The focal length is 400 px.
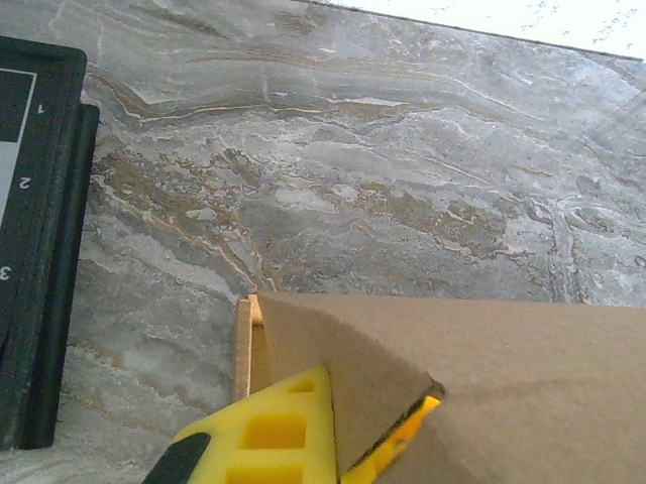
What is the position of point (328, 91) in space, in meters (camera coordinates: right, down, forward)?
(0.000, -0.115, 0.301)

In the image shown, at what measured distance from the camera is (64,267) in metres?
0.182

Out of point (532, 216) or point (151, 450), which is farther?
point (532, 216)

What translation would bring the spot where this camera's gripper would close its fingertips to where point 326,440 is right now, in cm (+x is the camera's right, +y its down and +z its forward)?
(-0.2, -0.4, -3.2)

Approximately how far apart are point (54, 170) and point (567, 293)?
0.326 metres

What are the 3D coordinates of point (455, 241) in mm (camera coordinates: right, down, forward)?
(89, -1, 277)

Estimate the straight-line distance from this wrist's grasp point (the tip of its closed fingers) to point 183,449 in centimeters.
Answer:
4.1

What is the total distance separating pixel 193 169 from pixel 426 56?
0.247 meters

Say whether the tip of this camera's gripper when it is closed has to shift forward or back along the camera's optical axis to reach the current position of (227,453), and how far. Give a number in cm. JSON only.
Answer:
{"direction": "back", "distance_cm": 3.5}

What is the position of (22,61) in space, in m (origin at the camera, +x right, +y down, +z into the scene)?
(-0.143, -0.085, 0.184)

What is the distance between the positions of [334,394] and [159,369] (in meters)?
0.139

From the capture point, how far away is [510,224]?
0.990 feet

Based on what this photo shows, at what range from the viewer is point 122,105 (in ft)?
0.785

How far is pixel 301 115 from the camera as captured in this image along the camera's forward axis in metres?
0.281

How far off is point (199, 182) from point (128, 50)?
108mm

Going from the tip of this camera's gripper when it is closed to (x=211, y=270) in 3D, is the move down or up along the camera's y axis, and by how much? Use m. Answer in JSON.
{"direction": "up", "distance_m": 0.020}

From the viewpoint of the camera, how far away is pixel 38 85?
0.596 ft

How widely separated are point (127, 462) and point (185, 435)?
13.5 cm

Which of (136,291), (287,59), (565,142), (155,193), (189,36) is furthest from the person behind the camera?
(565,142)

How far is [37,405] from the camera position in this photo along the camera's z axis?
155 millimetres

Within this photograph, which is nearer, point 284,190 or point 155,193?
point 155,193

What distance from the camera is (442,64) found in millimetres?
364

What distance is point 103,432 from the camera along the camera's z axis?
16.8 cm

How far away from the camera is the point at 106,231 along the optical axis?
204 mm

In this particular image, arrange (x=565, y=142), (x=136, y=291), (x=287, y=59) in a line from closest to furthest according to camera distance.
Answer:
(x=136, y=291), (x=287, y=59), (x=565, y=142)

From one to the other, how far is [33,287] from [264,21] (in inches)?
10.27

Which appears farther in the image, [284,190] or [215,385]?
[284,190]
